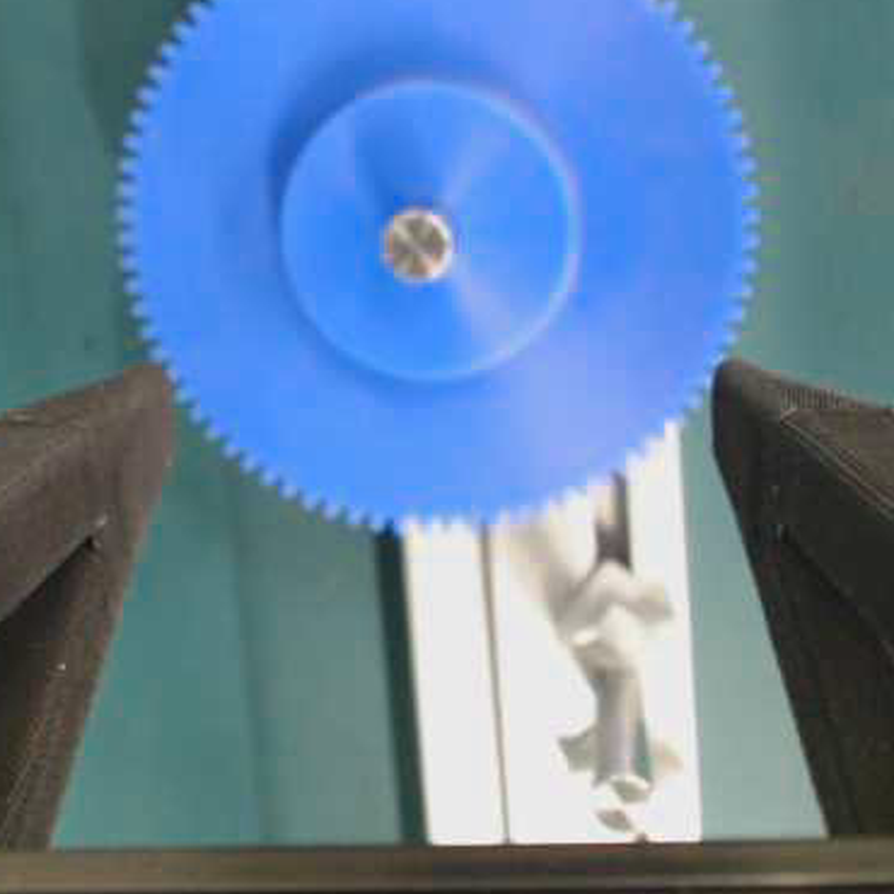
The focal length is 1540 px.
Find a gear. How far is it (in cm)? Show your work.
Location: (259, 310)
Opposite edges: (119, 234), (753, 191)
Span in pixels = sqrt((753 - 119)^2 + (234 - 191)^2) = 635 px
Real span ≈ 12.5 cm
Distance from the camera = focal length * real span / span in pixels = 1540 * 12.5 / 635 = 30.3 cm
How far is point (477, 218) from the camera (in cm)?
29.0
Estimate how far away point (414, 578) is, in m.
0.346
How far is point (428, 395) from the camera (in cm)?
30.5
